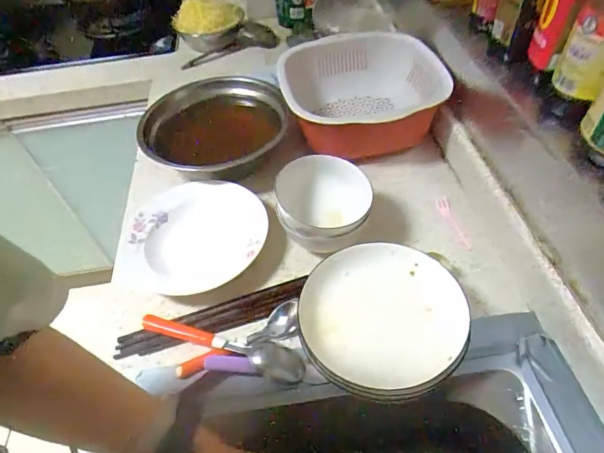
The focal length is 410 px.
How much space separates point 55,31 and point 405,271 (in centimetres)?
114.8

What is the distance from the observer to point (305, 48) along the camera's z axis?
731mm

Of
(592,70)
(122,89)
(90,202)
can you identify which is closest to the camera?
(592,70)

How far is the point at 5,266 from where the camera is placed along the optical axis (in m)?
0.246

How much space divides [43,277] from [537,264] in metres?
0.483

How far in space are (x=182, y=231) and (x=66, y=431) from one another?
317 millimetres

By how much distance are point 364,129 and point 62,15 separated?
36.45 inches

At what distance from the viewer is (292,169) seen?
54.5cm

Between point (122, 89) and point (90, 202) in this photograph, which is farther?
point (90, 202)

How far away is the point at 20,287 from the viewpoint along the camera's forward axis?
9.90 inches

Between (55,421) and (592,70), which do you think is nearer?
(55,421)

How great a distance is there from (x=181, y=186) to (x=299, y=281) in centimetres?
24.2

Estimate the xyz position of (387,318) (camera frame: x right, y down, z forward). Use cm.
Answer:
(9.7, 10.5, 46.3)

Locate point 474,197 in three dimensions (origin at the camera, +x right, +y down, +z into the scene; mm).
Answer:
(250, -42, 590)

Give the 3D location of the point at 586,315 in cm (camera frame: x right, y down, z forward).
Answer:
(29.7, 9.3, 42.6)

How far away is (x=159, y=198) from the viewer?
61.3cm

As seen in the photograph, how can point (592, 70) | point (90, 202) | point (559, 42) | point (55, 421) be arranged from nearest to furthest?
point (55, 421) < point (592, 70) < point (559, 42) < point (90, 202)

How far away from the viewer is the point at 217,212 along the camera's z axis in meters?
0.594

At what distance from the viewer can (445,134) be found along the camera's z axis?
25.67 inches

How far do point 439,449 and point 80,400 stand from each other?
35.8 centimetres

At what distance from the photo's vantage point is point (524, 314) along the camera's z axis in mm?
484

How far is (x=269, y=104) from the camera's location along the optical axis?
0.747 m

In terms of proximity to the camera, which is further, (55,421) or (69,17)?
(69,17)
